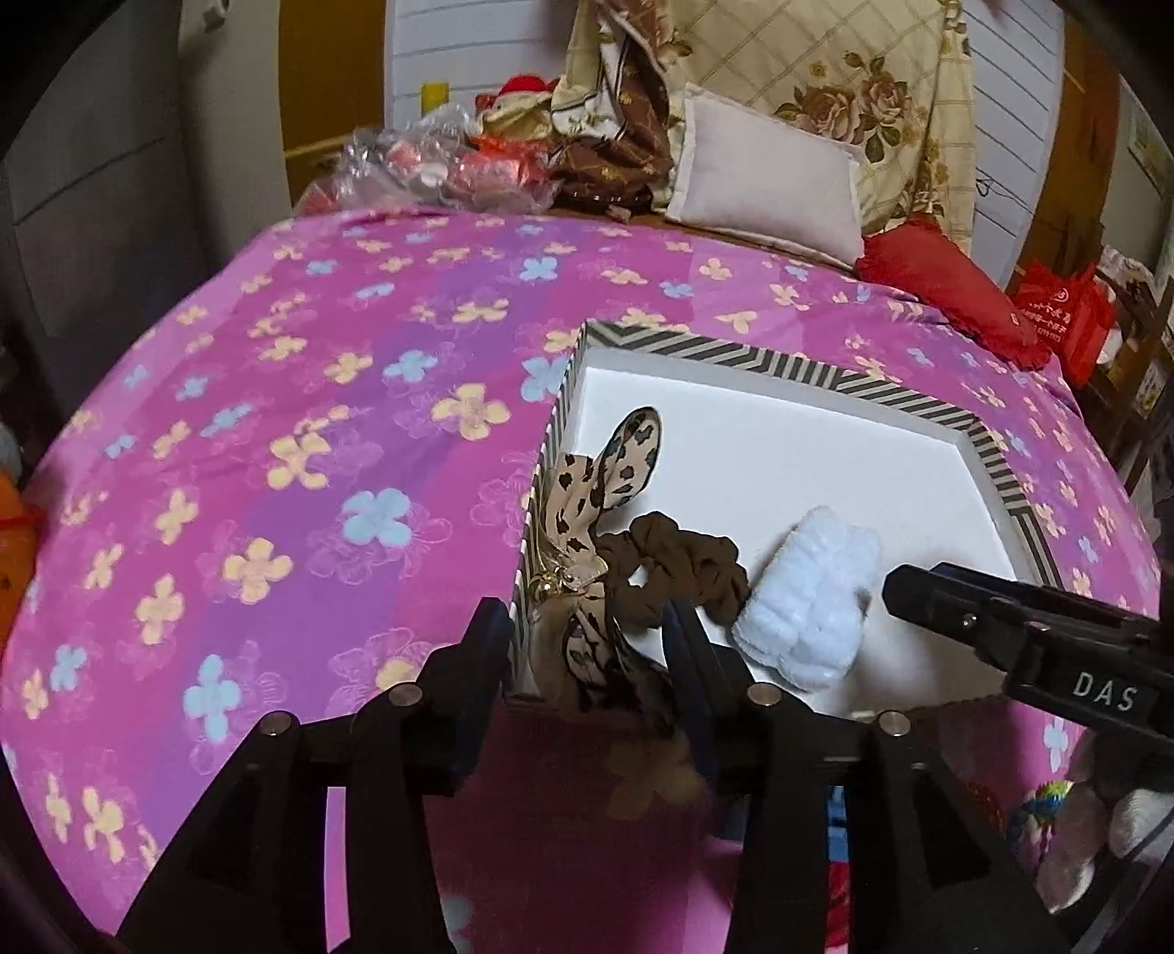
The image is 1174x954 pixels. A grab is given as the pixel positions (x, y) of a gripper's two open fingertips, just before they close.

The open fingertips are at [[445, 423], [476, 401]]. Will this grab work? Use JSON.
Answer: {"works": false, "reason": "too_narrow"}

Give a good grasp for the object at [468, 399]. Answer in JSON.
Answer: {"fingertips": [[429, 436], [492, 390]]}

